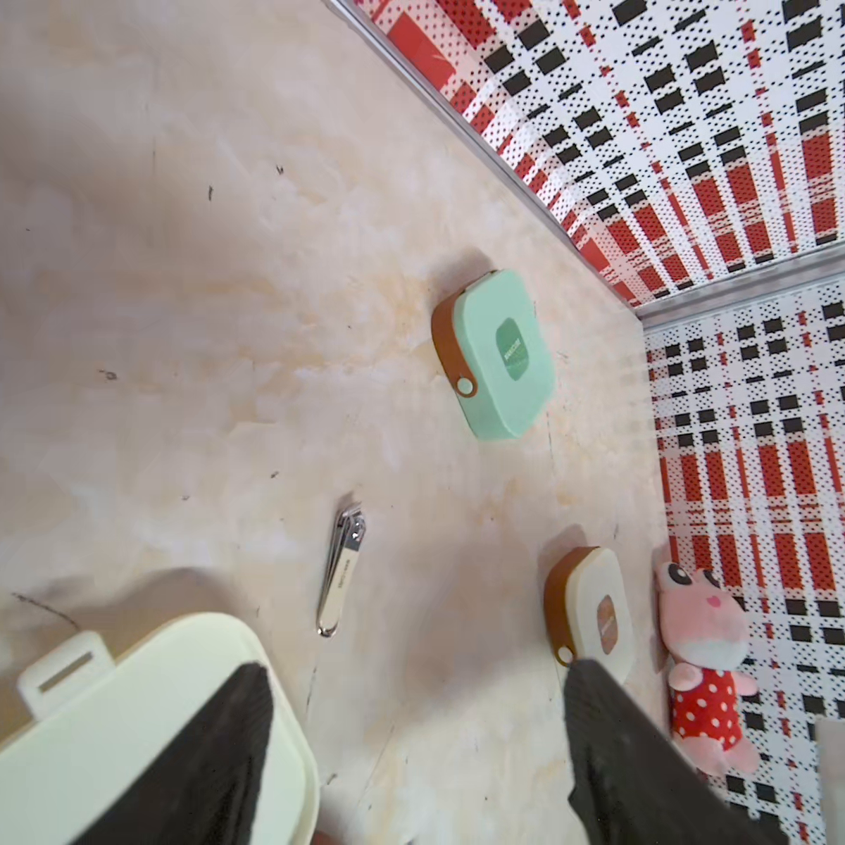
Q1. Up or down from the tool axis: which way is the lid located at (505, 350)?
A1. down

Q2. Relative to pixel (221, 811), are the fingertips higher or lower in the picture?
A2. higher

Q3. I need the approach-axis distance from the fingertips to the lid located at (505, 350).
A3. about 10.6 inches

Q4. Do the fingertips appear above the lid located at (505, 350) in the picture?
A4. no

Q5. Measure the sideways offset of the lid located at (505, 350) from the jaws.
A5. right 2.6 inches

